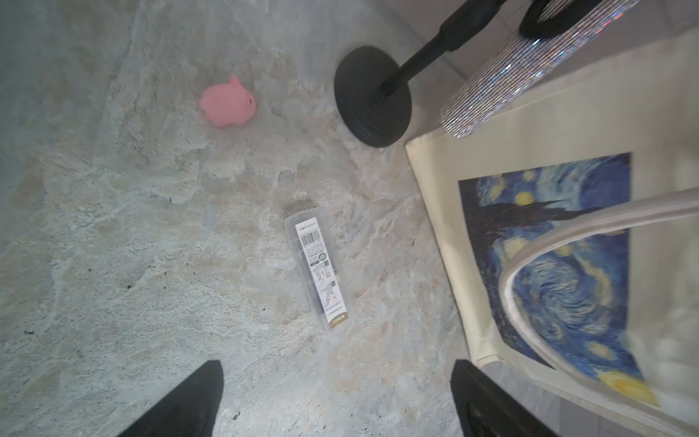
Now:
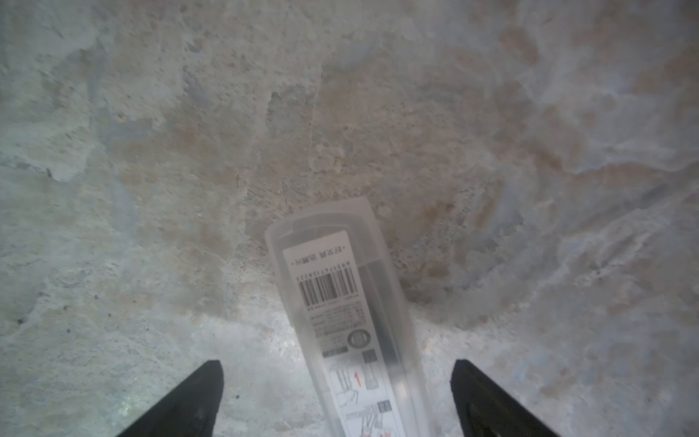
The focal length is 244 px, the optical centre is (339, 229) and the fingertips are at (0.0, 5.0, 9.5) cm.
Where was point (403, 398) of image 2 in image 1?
[339, 280]
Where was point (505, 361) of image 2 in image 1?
[367, 269]
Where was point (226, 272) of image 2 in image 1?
[260, 243]
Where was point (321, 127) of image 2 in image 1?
[297, 184]
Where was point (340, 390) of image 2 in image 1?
[317, 280]
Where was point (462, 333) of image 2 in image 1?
[352, 260]
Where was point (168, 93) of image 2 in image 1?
[237, 168]
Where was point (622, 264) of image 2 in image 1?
[391, 229]
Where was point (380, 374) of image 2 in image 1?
[330, 270]
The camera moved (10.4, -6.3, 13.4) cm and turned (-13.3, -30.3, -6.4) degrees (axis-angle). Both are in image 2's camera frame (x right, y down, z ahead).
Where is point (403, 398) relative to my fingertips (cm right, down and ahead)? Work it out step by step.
In image 1: (339, 280)
Lens distortion: small
Corrected for the turn = (339, 280) rotated by (13.3, 30.3, 6.4) degrees = (477, 232)
Parallax in y = 232 - 398 = -166 px
Pixels from centre = 232 - 229 = 3 px
Depth = (focal length * move down - pixels from centre * move ahead) / parallax = (244 * (-6.3) - 3 * 13.4) / (-166) = (-1537.2 - 40.2) / (-166) = -1577.4 / (-166) = 9.5 cm
Right of the camera: about 2.5 cm
Down from the camera: about 6.2 cm
From the fingertips = (right, down, depth) - fingertips = (2.5, 6.2, 9.5) - (0.0, 5.0, 9.5) = (2.5, 1.2, 0.0) cm
If I closed now, would that point be between the fingertips? maybe
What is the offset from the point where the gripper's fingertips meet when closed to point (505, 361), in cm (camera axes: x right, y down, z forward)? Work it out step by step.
In image 1: (367, 269)
Lens distortion: small
Corrected for the turn = (367, 269) rotated by (13.3, 30.3, 6.4) degrees = (518, 225)
Parallax in y = 225 - 361 = -136 px
Pixels from centre = 225 - 229 = -4 px
Depth = (focal length * move down - pixels from centre * move ahead) / parallax = (244 * (-6.3) - (-4) * 13.4) / (-136) = (-1537.2 - (-53.6)) / (-136) = -1483.6 / (-136) = 10.9 cm
Right of the camera: about 7.4 cm
Down from the camera: about 5.5 cm
From the fingertips = (right, down, depth) - fingertips = (7.4, 5.5, 10.9) - (0.0, 5.0, 9.5) = (7.4, 0.5, 1.4) cm
If I closed now, would that point be between the fingertips? no
